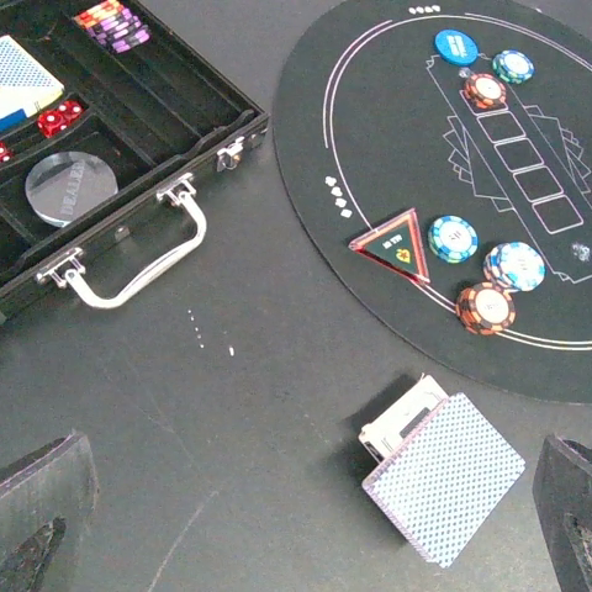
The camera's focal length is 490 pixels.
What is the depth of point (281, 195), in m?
0.396
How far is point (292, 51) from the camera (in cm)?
46.3
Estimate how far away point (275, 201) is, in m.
0.393
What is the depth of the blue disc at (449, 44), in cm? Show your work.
Real size ≈ 4.9 cm
Edge pixels: (435, 37), (476, 57)
Size in the image = √((476 - 435)² + (57 - 37)²) = 46 px
Depth = focal length · real size / size in the image = 490 · 4.9 / 46 = 52.2 cm
